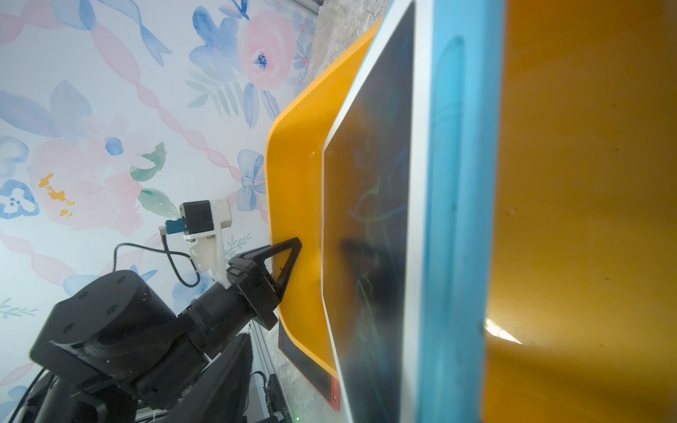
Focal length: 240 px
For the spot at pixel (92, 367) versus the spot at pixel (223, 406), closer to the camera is the spot at pixel (223, 406).
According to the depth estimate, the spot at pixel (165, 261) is 0.58 meters from the camera.
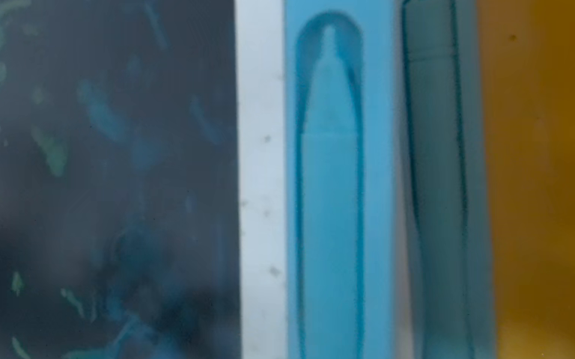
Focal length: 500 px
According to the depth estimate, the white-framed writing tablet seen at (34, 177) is 0.12 meters from the camera.
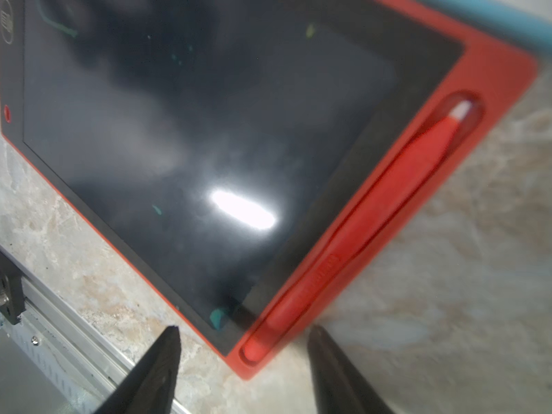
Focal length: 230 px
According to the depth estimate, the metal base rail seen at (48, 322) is 0.20 meters from the camera.
